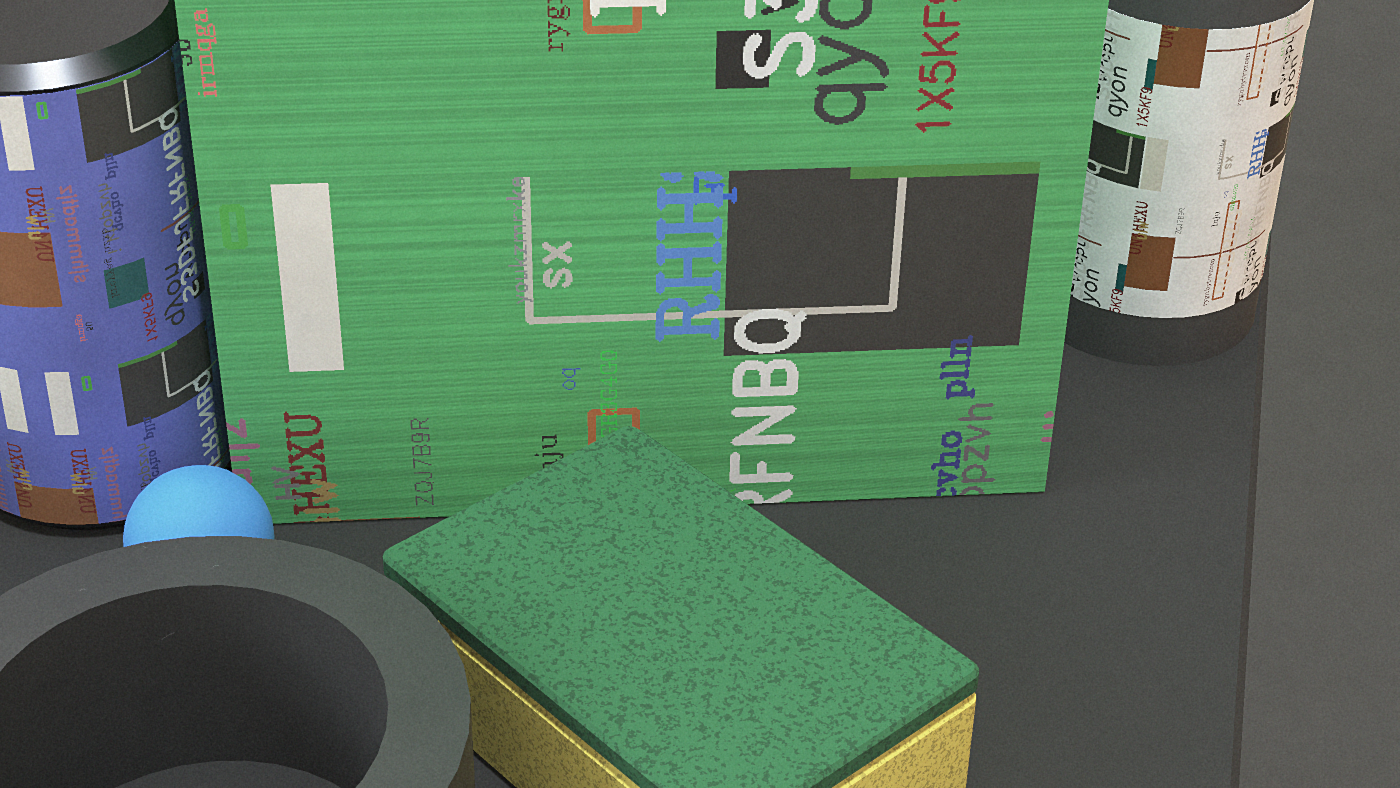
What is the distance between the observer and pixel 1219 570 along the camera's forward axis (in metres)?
0.557

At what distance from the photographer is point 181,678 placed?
0.486 meters

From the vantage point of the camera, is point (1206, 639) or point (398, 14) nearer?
point (398, 14)

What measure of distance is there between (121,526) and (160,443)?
0.085ft

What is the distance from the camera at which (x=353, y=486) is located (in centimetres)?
55.8

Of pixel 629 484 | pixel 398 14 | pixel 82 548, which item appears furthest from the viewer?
pixel 82 548

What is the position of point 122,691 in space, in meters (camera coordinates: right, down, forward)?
(-0.116, 0.060, 0.482)

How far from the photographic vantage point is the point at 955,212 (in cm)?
52.8

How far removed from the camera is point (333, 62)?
49.3 cm

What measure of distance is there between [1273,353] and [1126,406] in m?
1.608

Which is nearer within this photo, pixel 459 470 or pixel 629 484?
pixel 629 484

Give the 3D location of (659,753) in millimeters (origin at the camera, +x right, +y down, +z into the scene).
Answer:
(-8, 68, 454)

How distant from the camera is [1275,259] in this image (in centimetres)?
228.9

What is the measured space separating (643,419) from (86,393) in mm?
125

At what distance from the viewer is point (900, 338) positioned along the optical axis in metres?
0.547

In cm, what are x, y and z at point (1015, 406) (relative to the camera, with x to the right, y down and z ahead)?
(7.4, 0.3, 56.2)

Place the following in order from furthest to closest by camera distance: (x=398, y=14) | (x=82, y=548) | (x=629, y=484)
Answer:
1. (x=82, y=548)
2. (x=629, y=484)
3. (x=398, y=14)

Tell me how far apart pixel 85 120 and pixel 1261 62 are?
10.74 inches

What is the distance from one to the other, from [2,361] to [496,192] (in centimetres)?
11.6

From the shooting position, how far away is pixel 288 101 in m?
0.498

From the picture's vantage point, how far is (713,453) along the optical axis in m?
0.562

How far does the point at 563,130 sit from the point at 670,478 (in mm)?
78
